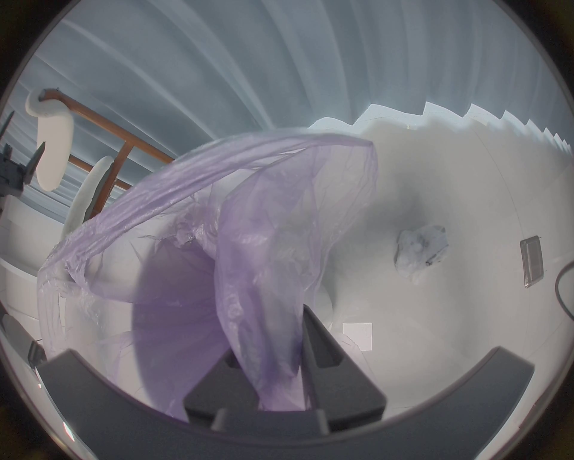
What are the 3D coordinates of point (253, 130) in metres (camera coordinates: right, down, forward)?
(-0.119, -0.365, 0.498)

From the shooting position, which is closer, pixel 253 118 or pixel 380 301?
pixel 380 301

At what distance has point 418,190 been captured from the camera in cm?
29.2

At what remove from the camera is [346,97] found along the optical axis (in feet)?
1.035

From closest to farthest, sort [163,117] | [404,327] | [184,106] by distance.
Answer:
[404,327] < [184,106] < [163,117]

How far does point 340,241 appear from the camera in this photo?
1.138 ft

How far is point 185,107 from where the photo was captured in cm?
31.9

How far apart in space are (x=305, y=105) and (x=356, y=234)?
0.415 metres

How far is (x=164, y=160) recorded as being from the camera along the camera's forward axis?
37.8 centimetres

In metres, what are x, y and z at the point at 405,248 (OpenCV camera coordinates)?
(0.232, 0.033, 0.256)

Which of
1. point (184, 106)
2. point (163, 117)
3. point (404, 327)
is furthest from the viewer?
point (163, 117)

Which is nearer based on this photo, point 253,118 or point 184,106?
point 184,106

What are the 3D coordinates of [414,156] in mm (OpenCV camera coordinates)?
(341, -197, 315)

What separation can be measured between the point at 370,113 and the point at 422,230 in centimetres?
42.7

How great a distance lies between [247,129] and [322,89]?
284mm

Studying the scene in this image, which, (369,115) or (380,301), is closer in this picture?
(380,301)

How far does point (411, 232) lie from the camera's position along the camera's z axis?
0.866ft

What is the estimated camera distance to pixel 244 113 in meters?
0.436

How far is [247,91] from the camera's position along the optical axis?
29.9cm

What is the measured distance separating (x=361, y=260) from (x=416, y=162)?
0.301 meters

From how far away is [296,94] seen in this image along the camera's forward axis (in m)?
0.358

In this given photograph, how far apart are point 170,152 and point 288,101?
0.459m

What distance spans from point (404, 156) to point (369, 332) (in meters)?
0.439
